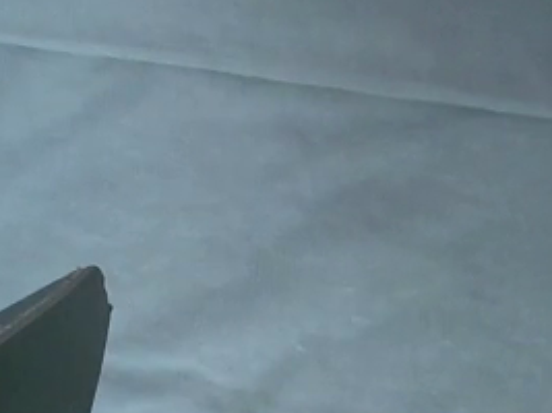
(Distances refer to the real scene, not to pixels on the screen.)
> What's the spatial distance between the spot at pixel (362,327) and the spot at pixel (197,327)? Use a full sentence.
The distance of the spot at pixel (362,327) from the spot at pixel (197,327) is about 6.2cm.
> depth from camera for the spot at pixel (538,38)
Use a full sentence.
From the viewpoint of this photo, the spot at pixel (538,38) is 19.0cm away.
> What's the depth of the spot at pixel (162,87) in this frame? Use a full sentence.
The depth of the spot at pixel (162,87) is 24.6cm.
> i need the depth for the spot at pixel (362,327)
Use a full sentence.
From the look of it, the spot at pixel (362,327) is 24.9cm from the camera.
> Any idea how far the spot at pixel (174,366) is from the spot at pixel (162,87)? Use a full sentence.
Taking depth into account, the spot at pixel (174,366) and the spot at pixel (162,87) are 10.4cm apart.
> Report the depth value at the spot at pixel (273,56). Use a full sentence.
The spot at pixel (273,56) lies at roughly 22.4cm from the camera.
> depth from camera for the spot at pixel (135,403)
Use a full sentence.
The photo places the spot at pixel (135,403) at a depth of 31.1cm.
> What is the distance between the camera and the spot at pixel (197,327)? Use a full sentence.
The spot at pixel (197,327) lies at roughly 27.9cm from the camera.
